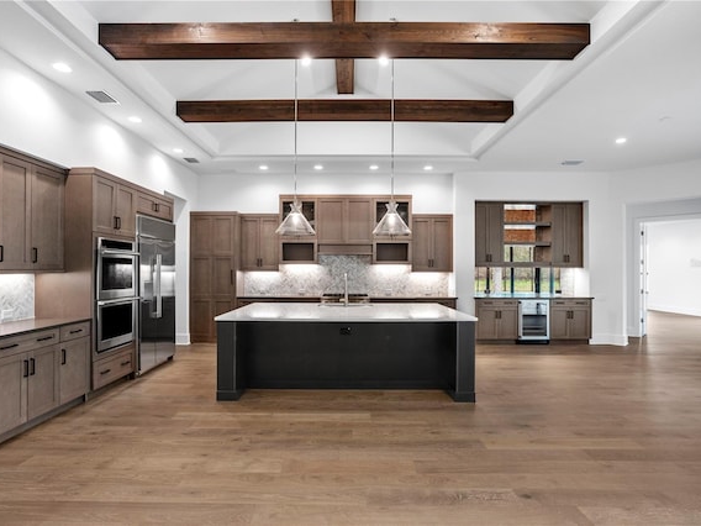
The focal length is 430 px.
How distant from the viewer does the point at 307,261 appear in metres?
7.55

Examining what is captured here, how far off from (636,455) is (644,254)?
6716mm

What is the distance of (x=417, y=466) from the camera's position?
2.86 m

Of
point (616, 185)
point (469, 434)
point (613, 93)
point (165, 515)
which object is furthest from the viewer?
point (616, 185)

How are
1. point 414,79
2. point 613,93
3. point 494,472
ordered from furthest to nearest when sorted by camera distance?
point 414,79 > point 613,93 > point 494,472

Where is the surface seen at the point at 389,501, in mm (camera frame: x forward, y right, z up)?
(2430, 219, -1353)

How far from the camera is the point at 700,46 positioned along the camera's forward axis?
3.37 m

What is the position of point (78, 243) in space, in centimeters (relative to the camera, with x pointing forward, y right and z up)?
(415, -268, 19)

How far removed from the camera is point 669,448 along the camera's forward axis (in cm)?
320

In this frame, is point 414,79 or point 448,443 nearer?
point 448,443

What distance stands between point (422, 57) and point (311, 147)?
9.93 ft

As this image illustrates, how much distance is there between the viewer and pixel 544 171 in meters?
7.56

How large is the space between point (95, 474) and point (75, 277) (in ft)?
7.05

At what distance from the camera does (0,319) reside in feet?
12.0

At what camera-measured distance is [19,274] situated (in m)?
3.91

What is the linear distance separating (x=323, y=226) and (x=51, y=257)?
4.27 metres

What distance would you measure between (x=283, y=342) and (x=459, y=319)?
1.85 metres

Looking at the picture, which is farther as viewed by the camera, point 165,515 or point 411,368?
point 411,368

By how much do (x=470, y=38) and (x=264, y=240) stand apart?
4.98m

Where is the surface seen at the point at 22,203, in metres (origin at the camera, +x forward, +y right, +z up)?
(3.62, -2.83, 0.52)

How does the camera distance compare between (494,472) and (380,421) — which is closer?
(494,472)

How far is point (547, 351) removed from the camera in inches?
273

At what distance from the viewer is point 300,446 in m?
3.16
